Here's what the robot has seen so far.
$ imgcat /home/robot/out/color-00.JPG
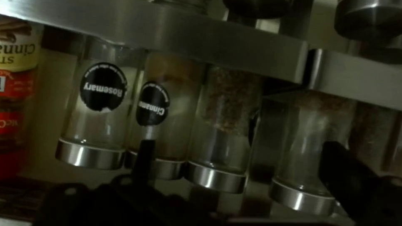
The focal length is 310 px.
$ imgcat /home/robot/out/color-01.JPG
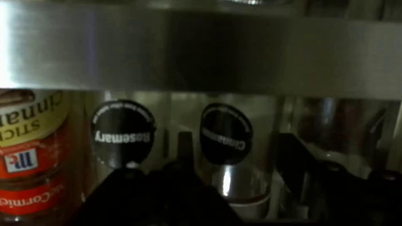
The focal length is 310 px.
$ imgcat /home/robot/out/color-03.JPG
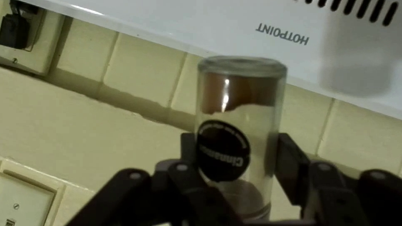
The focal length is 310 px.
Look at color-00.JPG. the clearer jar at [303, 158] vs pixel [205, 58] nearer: pixel [205, 58]
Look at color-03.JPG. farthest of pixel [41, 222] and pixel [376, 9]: pixel [41, 222]
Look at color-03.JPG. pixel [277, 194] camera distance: 31.8cm
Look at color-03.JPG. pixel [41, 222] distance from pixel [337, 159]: 32.7cm
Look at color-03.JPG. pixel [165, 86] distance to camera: 33.8cm
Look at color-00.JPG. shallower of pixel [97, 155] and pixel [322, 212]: pixel [97, 155]
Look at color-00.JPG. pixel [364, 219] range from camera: 9.1cm
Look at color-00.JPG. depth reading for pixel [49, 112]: 22.9cm
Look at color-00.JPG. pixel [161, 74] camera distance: 20.6cm
